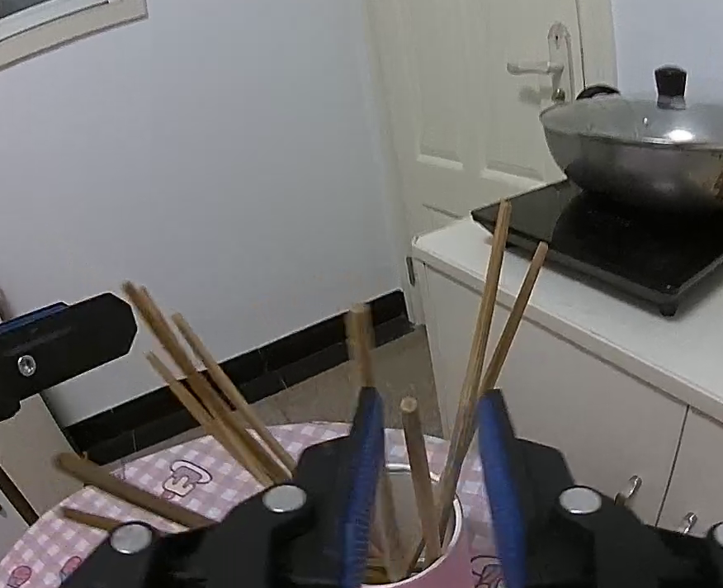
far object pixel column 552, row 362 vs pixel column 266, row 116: Pixel column 266, row 116
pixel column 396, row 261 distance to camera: 6.2ft
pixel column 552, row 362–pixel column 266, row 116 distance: 4.3ft
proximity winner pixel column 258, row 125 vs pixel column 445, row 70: Pixel column 445, row 70
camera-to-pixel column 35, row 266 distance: 4.5ft
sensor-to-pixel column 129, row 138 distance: 4.5ft
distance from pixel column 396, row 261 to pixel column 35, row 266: 4.2ft
